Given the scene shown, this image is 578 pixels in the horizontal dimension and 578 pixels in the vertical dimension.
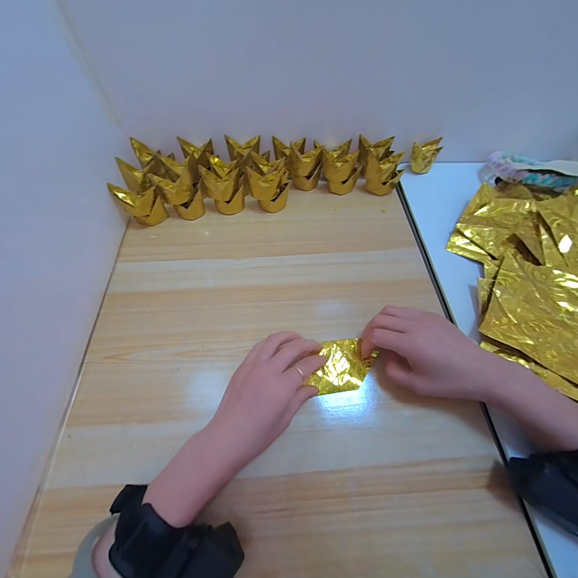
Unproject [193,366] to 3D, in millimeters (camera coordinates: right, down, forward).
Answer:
(-114, 92, 297)

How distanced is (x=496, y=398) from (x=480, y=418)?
69mm

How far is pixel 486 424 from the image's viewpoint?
26.6 centimetres

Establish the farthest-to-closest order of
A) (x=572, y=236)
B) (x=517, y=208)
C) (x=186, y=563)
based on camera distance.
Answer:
(x=517, y=208), (x=572, y=236), (x=186, y=563)

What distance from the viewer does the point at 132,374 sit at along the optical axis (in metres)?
0.29

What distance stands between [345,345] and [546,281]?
272mm

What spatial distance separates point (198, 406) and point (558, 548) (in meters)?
0.35

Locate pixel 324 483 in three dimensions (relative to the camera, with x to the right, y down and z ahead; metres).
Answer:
(0.034, 0.188, 0.240)

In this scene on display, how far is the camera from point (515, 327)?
29.3 centimetres

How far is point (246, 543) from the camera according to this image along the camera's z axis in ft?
0.72

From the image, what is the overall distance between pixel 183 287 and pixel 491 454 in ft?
1.33

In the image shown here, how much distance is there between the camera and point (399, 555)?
21.5 cm

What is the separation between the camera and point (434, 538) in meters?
0.22

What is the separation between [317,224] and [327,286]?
11.9 cm

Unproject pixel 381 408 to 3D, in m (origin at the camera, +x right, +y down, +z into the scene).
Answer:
(0.101, 0.130, 0.271)

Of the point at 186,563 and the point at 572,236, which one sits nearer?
the point at 186,563

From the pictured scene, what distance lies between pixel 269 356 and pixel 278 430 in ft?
0.22

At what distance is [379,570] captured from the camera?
0.688ft

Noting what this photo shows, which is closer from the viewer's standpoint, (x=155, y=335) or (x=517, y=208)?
(x=155, y=335)

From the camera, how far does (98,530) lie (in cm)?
19.0

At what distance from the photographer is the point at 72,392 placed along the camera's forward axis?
0.919 feet

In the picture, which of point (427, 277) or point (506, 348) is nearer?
point (506, 348)

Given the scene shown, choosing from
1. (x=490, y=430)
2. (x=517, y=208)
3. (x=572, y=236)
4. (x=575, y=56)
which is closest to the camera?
(x=490, y=430)
